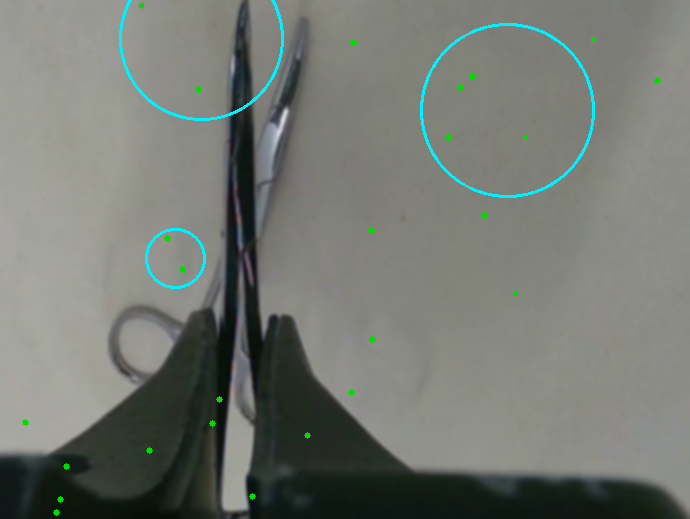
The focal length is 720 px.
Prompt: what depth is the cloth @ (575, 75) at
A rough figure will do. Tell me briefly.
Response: It's about 16 cm away.

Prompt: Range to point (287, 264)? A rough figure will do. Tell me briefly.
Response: Point (287, 264) sits about 20 cm away.

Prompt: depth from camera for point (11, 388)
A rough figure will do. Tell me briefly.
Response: Roughly 24 cm.

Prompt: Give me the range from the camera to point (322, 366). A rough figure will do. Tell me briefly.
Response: I'd estimate 21 cm.

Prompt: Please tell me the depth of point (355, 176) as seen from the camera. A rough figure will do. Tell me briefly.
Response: The camera is 18 cm from point (355, 176).

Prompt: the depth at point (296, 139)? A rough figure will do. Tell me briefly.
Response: Close to 18 cm.

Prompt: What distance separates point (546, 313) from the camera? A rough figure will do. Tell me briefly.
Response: Close to 19 cm.

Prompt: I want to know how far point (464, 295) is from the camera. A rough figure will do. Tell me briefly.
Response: Somewhere near 19 cm.

